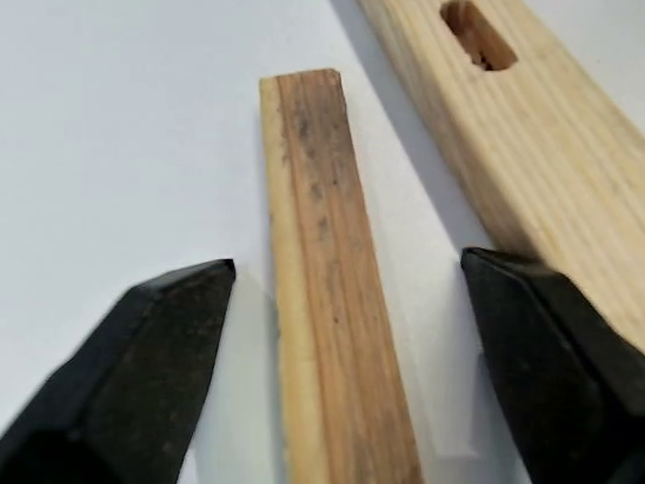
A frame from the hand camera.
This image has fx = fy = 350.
From where this photo was taken, how far away is the short crossbar at (327, 305) (centimeters)? Round it. 8
Camera-to-spot at pixel (374, 124) range (centimeters)? Round it. 12
Estimate the true distance between the short crossbar at (327, 305) and the spot at pixel (374, 124). In centimeters, please. Round it. 7
please estimate depth for the spot at pixel (514, 86)
In centimeters, please. Round it. 10
Depth to the spot at pixel (292, 413), please. In centimeters, please. Round it. 7
